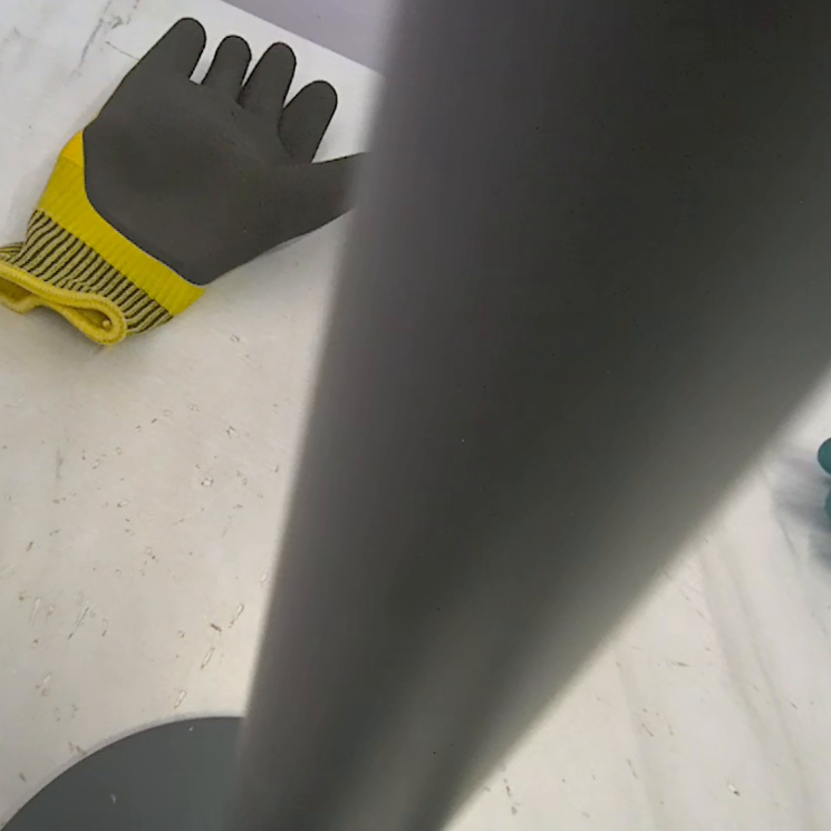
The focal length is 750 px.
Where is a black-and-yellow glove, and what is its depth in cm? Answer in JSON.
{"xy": [186, 180], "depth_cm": 32.7}
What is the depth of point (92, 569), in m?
0.242
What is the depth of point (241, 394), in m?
0.298
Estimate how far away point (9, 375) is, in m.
0.282
